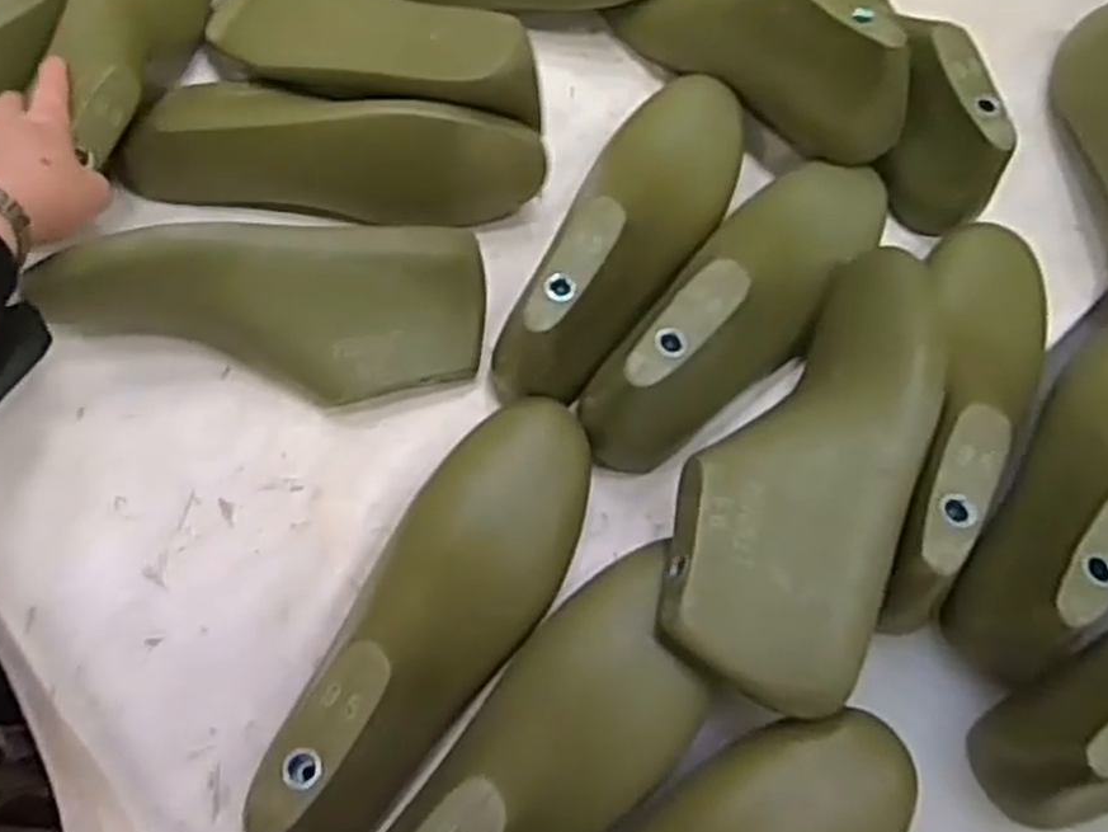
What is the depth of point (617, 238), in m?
0.53
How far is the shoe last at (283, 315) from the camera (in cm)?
54.7
